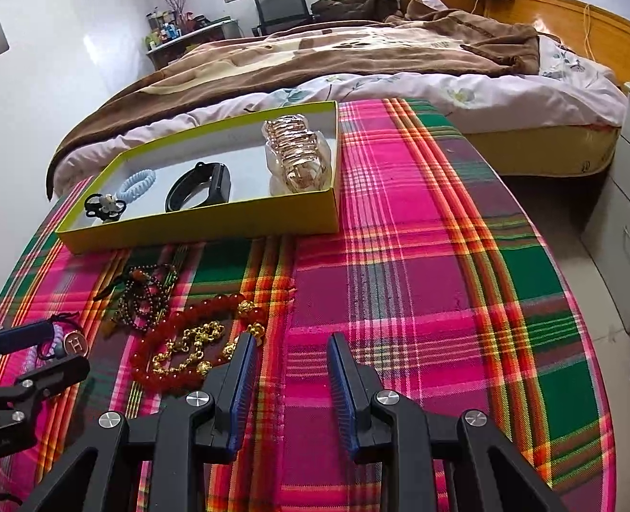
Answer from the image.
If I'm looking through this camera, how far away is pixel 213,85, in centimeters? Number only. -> 70.5
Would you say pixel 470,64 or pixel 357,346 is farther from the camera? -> pixel 470,64
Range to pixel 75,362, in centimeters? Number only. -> 12.6
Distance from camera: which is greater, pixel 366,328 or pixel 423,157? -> pixel 423,157
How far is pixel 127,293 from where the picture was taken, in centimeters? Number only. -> 17.2
